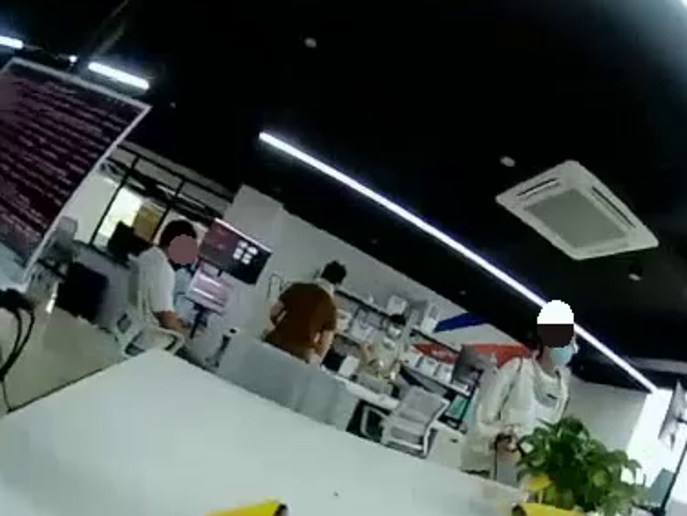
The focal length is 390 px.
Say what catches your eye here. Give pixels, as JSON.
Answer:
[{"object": "white table", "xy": [26, 515]}]

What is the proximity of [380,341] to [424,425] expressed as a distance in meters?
2.135

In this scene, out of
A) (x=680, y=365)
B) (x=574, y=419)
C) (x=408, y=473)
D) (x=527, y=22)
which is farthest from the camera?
(x=680, y=365)

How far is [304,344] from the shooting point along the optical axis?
275.9cm

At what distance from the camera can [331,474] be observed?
0.718 m

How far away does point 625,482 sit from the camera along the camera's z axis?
0.605 meters

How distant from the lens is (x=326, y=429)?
118.1cm

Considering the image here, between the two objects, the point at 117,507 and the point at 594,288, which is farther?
the point at 594,288

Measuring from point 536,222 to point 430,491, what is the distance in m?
2.685

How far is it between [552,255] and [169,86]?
4.598m

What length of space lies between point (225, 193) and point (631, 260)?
5346 millimetres

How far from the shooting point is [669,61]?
3.819ft

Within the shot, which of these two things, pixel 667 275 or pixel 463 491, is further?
pixel 667 275

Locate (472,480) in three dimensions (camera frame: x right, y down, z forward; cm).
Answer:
(47.5, 83.7, 123.2)

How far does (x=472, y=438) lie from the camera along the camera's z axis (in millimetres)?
1556

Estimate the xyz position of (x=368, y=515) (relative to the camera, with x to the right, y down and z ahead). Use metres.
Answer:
(0.029, 0.440, 0.562)

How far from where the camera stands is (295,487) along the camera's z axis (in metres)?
0.569

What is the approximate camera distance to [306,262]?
19.066 feet
